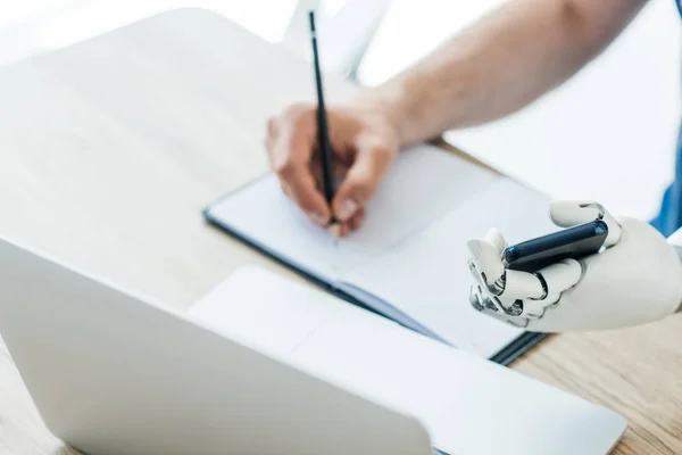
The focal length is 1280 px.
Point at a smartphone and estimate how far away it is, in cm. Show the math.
Location: (557, 247)
Edge pixels: (505, 262), (607, 231)
Apparent size = sqrt((607 - 505)^2 + (262 - 231)^2) = 107 px
Real size ≈ 6.8 cm
Distance = focal length * real size / apparent size = 1280 * 6.8 / 107 = 81.3 cm
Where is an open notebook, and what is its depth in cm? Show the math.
Location: (402, 243)
Edge pixels: (205, 213), (552, 230)
Apparent size = sqrt((552 - 205)^2 + (230 - 213)^2) = 347 px
Real size ≈ 27.6 cm
Distance = focal length * real size / apparent size = 1280 * 27.6 / 347 = 101.8 cm
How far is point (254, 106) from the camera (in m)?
1.185
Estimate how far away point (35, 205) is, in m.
1.056
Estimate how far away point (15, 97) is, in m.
1.198
